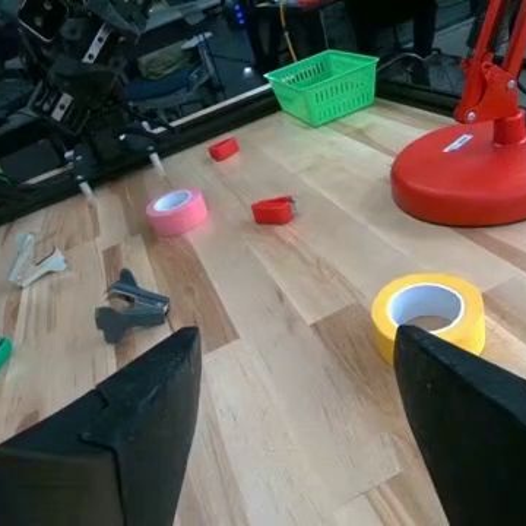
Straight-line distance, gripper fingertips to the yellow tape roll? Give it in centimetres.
19.3 cm.
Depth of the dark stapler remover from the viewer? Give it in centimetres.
36.7 cm.
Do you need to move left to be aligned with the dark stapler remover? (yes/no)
Yes.
